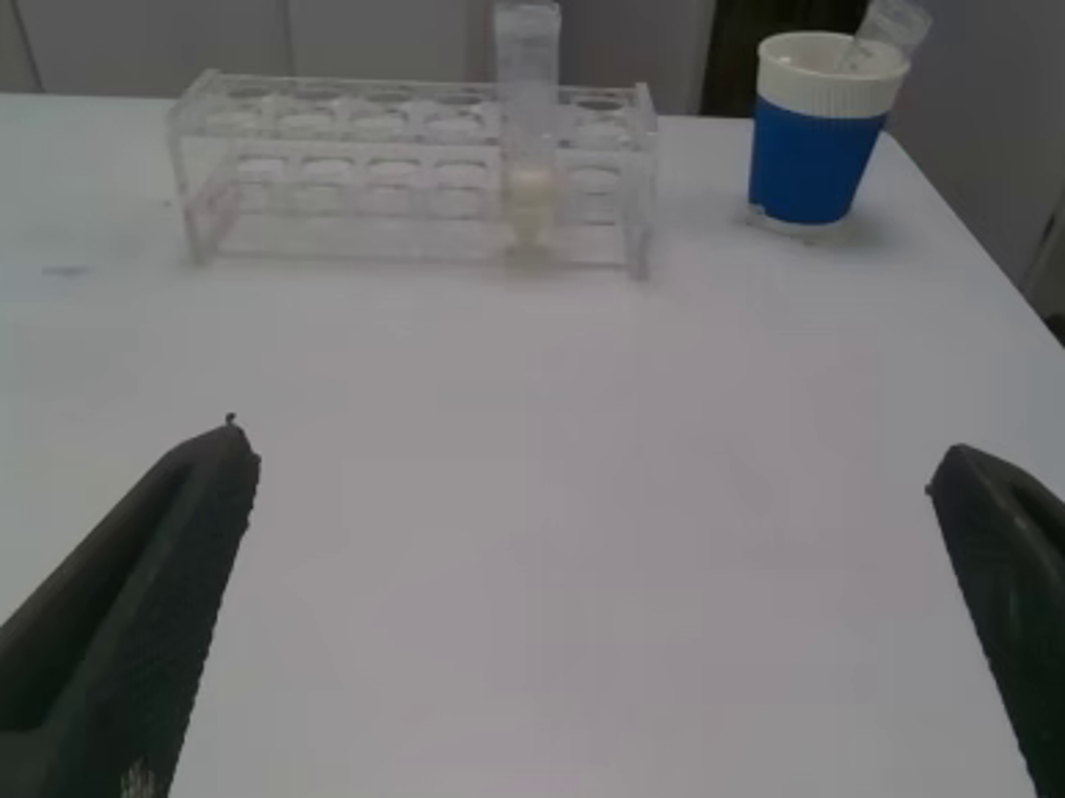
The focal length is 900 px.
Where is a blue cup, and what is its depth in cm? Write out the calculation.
Location: (821, 100)
Opposite edges: (754, 128), (877, 138)
Apparent span = sqrt((877 - 754)^2 + (138 - 128)^2) = 123 px
Actual span ≈ 6.4 cm
Distance = focal length * actual span / apparent span = 900 * 6.4 / 123 = 46.8 cm
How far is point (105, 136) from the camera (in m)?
0.59
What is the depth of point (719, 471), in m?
0.35
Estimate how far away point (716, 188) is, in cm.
55.1
